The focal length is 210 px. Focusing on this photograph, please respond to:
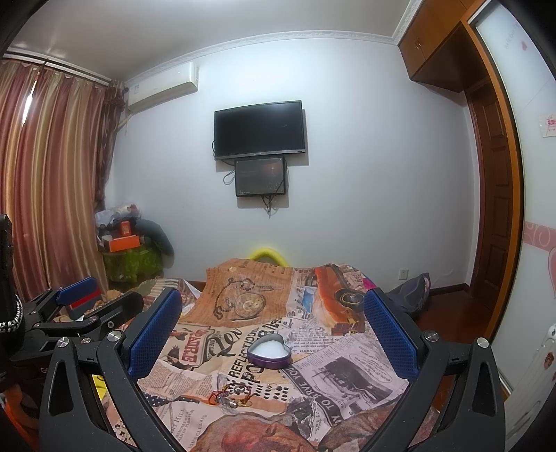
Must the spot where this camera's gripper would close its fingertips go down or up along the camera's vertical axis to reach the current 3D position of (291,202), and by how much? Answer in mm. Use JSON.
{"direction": "up", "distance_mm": 247}

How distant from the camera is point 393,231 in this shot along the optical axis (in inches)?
60.26

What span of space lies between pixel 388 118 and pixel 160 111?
6.827 ft

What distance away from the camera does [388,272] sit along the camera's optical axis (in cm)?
159.4

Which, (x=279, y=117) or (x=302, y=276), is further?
(x=279, y=117)

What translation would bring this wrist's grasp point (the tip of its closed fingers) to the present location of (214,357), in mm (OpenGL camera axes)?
(-136, -267, -306)

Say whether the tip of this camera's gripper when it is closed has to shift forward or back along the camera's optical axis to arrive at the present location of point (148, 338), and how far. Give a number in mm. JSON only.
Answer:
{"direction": "back", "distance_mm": 56}

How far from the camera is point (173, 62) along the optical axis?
154.3 centimetres

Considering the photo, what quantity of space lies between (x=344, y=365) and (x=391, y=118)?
177.0 cm

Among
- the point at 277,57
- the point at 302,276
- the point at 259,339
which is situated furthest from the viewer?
the point at 277,57

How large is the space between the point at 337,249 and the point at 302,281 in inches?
28.90

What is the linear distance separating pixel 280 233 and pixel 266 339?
122.5 cm

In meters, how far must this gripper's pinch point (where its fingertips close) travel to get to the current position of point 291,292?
0.744

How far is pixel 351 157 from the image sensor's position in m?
1.498

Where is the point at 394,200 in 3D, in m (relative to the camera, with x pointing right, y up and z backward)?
(0.975, 0.234, -1.491)

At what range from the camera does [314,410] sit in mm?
252

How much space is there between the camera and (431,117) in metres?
1.297

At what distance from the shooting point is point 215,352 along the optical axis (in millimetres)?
481

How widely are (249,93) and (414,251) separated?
1931 millimetres

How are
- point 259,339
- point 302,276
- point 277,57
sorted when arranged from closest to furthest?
point 259,339 < point 302,276 < point 277,57

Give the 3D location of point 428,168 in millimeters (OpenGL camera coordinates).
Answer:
(1317, 515, -1387)

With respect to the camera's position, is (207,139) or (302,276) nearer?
(302,276)

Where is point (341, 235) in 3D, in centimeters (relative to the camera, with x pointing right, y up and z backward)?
(54.9, -4.5, -160.7)

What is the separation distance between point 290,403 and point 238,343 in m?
0.232

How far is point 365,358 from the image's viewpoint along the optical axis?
380 mm

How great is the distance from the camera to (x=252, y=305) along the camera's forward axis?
2.646 feet

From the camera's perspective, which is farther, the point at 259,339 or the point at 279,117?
the point at 279,117
